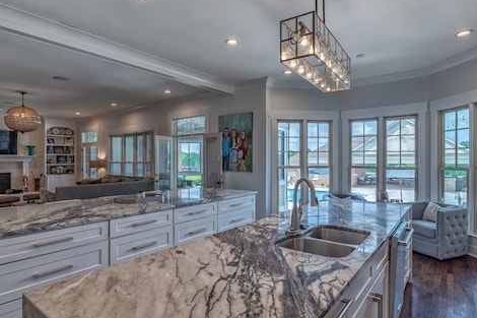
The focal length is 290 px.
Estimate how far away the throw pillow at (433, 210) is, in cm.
430.9
